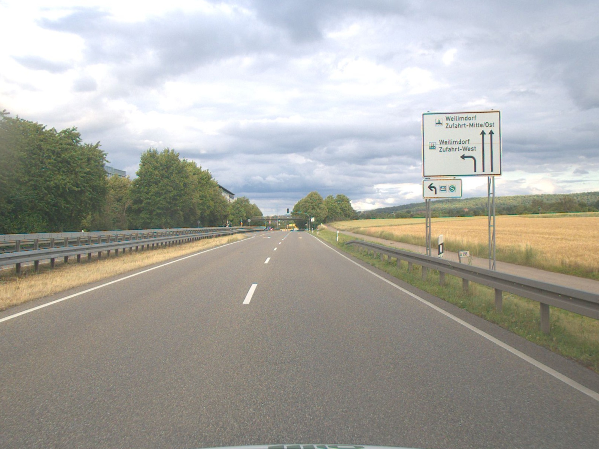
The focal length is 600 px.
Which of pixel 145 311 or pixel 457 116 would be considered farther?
pixel 457 116

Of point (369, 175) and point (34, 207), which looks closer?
point (369, 175)

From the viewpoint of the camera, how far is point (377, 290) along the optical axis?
543 inches

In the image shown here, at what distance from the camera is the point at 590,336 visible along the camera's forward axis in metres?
8.60

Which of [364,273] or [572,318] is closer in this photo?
[572,318]

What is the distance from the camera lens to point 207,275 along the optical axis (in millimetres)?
17294

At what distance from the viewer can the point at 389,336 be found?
828 cm

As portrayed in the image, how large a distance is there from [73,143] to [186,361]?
51471mm

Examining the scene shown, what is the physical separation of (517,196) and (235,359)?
14.7 meters

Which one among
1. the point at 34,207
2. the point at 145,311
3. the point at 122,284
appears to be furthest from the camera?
the point at 34,207

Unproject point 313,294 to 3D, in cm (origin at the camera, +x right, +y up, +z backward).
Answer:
(29, -144, -1305)

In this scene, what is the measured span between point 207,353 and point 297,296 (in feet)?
18.7

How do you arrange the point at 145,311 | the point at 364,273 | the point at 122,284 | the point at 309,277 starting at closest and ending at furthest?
the point at 145,311 < the point at 122,284 < the point at 309,277 < the point at 364,273

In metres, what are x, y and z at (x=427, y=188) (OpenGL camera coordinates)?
(4.11, 1.11, -19.55)

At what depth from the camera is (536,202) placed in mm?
18937

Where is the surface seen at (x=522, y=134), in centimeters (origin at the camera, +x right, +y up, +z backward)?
(698, 269, -1906)

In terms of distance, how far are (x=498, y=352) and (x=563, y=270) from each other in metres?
22.8

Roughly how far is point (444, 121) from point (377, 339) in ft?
42.2

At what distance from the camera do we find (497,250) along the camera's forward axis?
1536 inches

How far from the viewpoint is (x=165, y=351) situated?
23.5 ft

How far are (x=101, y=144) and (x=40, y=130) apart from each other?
17.1 feet

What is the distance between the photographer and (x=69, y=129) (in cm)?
5315

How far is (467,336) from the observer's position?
8338 millimetres
